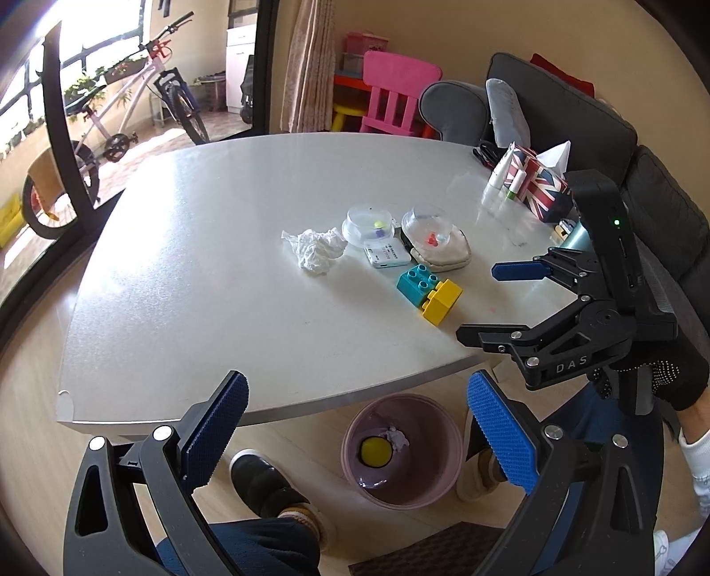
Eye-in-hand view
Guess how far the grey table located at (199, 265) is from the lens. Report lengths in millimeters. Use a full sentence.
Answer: Measured from the camera, the grey table located at (199, 265) is 257 millimeters away.
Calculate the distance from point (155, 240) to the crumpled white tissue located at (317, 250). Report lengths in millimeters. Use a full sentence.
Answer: The vector from point (155, 240) to the crumpled white tissue located at (317, 250) has a length of 220 millimeters.
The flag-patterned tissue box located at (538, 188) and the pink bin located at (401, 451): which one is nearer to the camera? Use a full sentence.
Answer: The nearer to the camera, of the flag-patterned tissue box located at (538, 188) and the pink bin located at (401, 451), is the flag-patterned tissue box.
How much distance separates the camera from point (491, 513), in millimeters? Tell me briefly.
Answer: Point (491, 513) appears at a camera distance of 485 millimeters.
